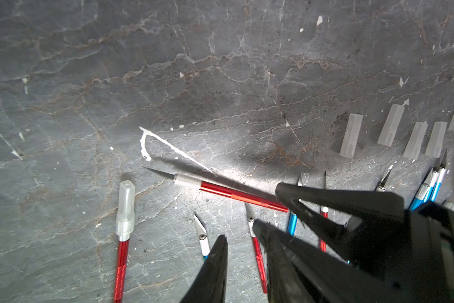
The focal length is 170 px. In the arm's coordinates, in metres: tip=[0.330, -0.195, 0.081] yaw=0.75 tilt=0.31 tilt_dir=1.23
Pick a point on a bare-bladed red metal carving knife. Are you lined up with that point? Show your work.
Bare-bladed red metal carving knife: at (230, 192)
Where the gripper would land: (226, 183)
Gap right in the image ≈ 0.003 m
Gap up in the image ≈ -0.007 m
Image right, in the arm's axes = (cos(yaw), sin(yaw)) = (cos(0.75), sin(0.75)) = (0.732, 0.682)
Image up, in the arm's axes = (-sin(yaw), cos(yaw)) = (-0.682, 0.732)
Move = gap right × image right + gap up × image up = 0.003 × (0.732, 0.682) + (-0.007) × (-0.682, 0.732) = (0.007, -0.003) m
New position = tip + move = (0.330, -0.195) + (0.007, -0.003) = (0.337, -0.198) m
Length of the move = √(0.007² + (-0.003)²) = 0.008 m
Lined up (within 0.02 m)? 0.008 < 0.02, so yes
